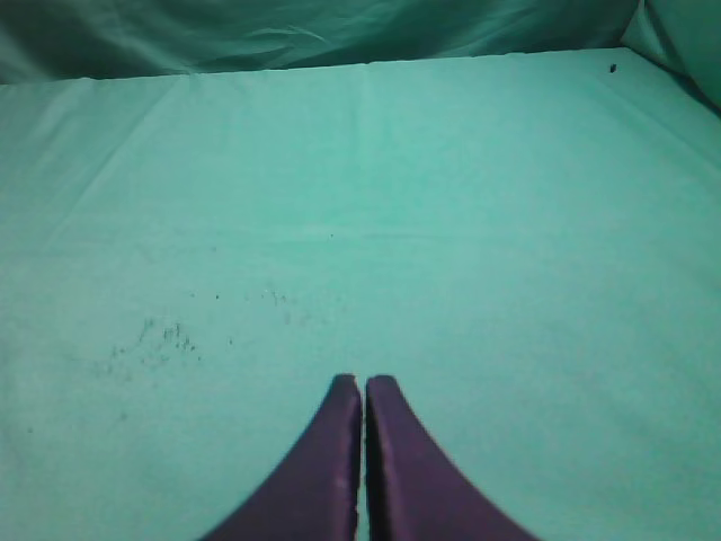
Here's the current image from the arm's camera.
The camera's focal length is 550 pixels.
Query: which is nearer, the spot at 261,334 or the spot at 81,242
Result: the spot at 261,334
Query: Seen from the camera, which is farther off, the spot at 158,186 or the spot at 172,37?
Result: the spot at 172,37
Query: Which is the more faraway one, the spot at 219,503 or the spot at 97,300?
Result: the spot at 97,300
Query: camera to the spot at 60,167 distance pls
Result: 532 mm
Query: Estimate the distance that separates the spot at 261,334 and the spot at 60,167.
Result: 330 mm
